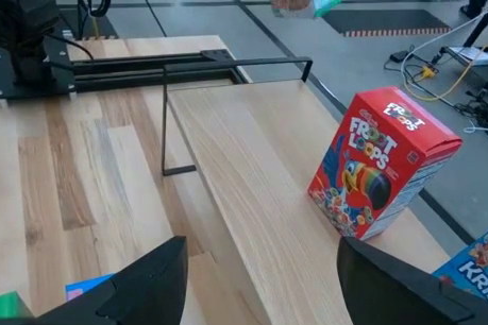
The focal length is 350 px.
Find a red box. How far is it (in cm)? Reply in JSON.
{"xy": [392, 147], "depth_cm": 24.4}
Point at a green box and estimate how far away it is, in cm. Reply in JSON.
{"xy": [5, 306], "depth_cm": 25.5}
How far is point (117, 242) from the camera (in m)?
0.44
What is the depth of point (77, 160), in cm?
51.2
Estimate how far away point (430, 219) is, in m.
1.76
